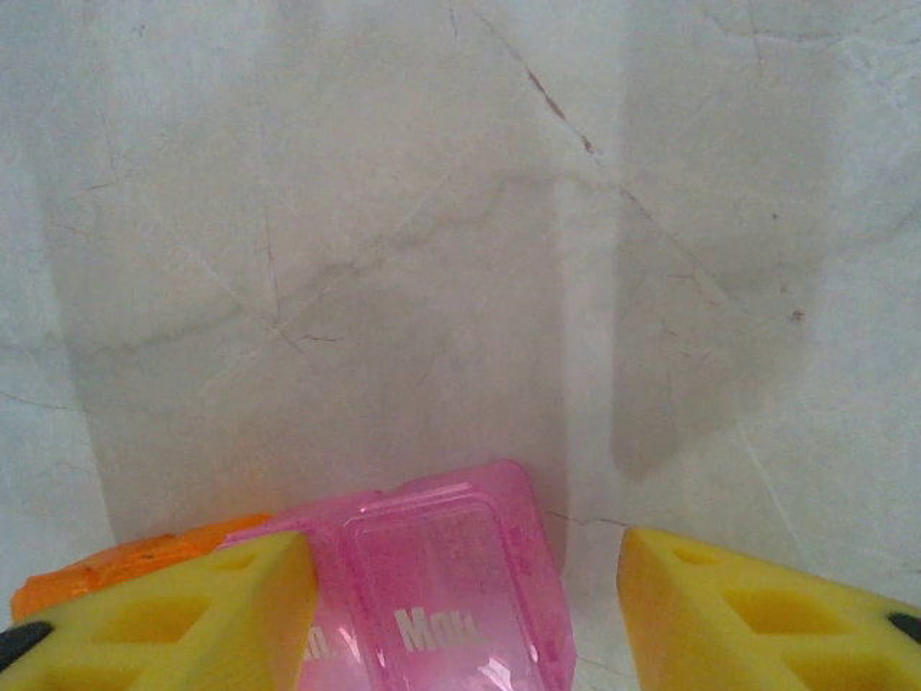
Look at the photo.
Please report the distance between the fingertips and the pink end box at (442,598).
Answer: Looks like 0.8 cm.
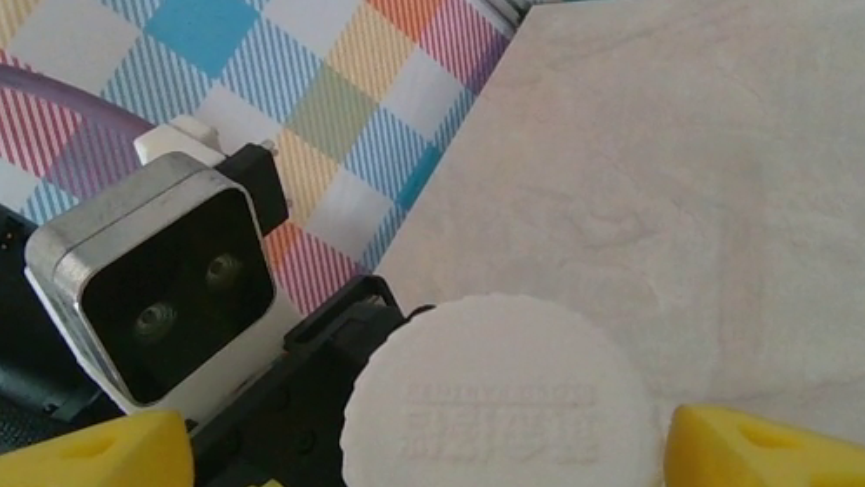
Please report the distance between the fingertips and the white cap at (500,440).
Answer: Looks like 1.2 cm.
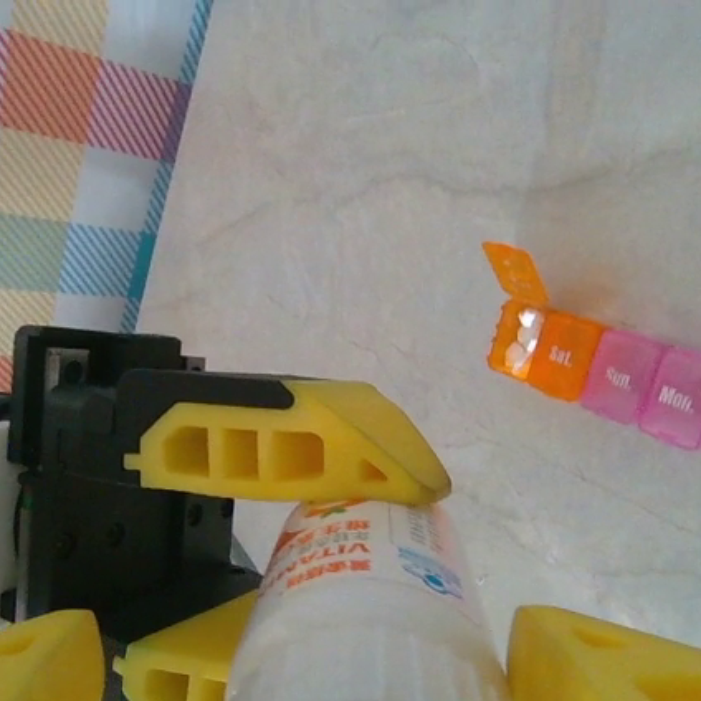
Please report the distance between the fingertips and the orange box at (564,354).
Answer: Looks like 26.3 cm.
